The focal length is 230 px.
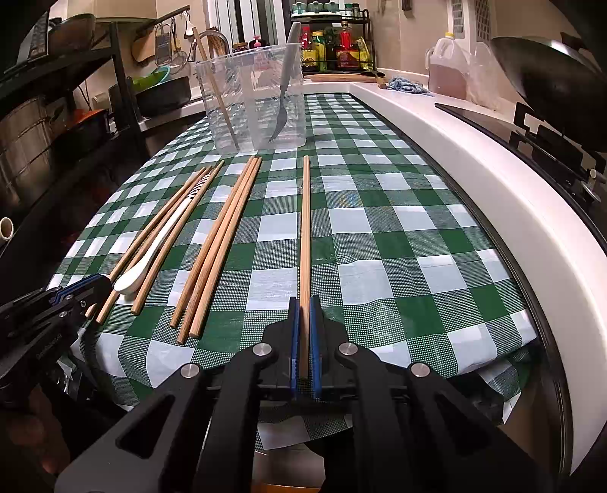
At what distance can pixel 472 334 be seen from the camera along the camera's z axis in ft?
0.335

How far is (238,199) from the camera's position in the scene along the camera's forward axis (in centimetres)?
21.5

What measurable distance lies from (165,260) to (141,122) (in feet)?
2.866

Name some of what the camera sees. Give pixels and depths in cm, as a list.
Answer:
- single chopstick (305, 227): 17.5 cm

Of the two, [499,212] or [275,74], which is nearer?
[499,212]

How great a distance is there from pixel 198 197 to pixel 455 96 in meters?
0.835

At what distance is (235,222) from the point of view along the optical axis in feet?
0.620

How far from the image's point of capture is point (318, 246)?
6.52 inches

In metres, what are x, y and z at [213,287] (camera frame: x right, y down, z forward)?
(-0.059, 0.026, 0.144)

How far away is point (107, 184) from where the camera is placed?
2.155 feet

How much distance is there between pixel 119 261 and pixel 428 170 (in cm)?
34.4

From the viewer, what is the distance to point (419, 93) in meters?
0.469

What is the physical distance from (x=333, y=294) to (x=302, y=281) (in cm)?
2.0

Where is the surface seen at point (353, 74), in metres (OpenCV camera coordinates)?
(0.216, -0.745, 0.775)

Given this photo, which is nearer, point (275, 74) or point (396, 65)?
point (275, 74)

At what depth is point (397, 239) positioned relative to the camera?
164 millimetres

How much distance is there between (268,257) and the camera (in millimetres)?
163
